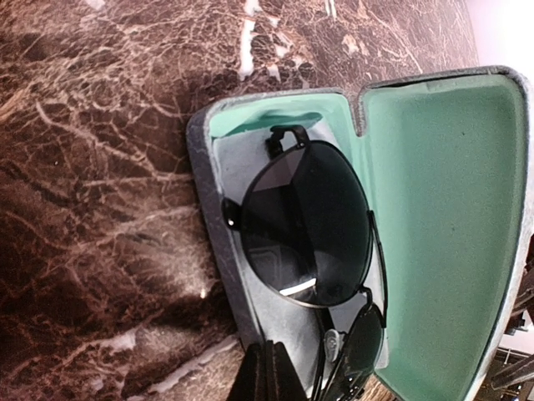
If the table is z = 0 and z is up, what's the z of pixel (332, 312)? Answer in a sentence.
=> It's 0.6 inches up.
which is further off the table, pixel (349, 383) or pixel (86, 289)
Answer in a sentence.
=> Pixel (349, 383) is higher.
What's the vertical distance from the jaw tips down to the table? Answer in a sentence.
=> The drop is 0.6 inches.
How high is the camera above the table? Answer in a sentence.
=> It's 3.2 inches up.
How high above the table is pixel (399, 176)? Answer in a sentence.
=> Its height is 1.2 inches.
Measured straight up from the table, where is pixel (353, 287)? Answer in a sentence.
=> It's 0.9 inches up.
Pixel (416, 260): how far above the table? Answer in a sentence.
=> Its height is 1.5 inches.
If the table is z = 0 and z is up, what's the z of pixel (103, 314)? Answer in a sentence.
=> It's 0.0 inches up.
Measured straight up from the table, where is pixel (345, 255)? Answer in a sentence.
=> It's 0.8 inches up.
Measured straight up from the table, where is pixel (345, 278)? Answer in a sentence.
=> It's 0.8 inches up.
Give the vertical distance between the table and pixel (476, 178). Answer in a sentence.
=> It's 2.6 inches up.
